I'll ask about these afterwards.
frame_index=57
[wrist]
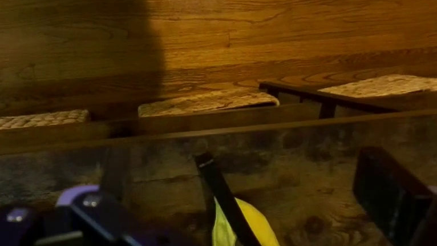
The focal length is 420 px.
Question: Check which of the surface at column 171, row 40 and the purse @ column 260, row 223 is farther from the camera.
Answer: The surface at column 171, row 40

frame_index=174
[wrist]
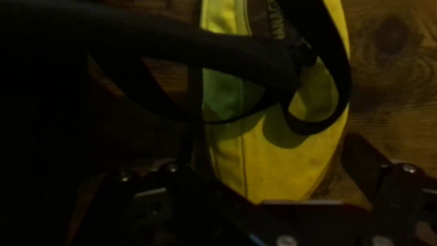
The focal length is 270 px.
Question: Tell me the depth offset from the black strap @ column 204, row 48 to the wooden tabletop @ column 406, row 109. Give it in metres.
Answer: 0.11m

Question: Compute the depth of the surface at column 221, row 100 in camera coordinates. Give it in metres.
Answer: 0.16m

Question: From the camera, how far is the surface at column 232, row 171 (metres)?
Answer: 0.16m

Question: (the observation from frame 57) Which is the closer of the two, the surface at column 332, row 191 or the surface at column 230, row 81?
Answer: The surface at column 332, row 191

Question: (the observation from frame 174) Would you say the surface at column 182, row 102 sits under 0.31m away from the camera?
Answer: Yes

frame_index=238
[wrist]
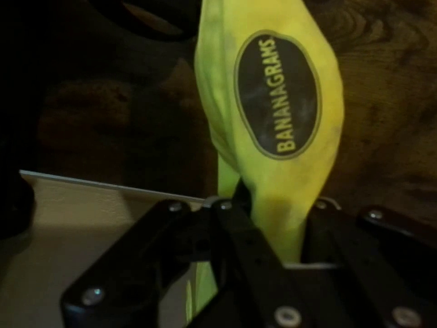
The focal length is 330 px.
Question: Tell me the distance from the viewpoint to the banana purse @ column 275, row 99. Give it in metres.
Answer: 0.12m

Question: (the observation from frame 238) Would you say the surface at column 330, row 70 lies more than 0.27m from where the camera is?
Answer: No

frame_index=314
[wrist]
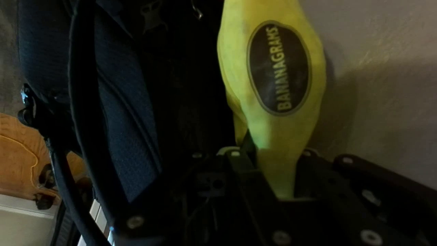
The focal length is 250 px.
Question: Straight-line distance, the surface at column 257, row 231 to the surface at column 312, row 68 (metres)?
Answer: 0.08m

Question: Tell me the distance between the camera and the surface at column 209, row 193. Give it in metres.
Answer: 0.12m

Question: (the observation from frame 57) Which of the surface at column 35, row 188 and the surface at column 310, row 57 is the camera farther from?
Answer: The surface at column 310, row 57

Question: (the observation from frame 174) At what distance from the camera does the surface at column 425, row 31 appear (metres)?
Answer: 0.19m

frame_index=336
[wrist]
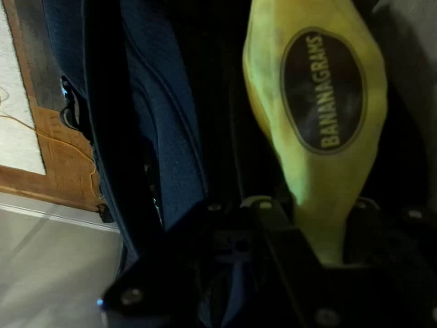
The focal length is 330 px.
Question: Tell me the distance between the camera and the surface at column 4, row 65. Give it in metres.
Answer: 1.47m

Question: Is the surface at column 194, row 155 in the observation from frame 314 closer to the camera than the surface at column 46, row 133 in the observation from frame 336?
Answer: Yes

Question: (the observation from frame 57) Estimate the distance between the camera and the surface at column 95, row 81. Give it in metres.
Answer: 1.22m

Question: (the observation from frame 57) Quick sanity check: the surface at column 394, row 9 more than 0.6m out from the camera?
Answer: Yes

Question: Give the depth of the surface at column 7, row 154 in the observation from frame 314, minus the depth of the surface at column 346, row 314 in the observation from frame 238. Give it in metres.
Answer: 1.67m

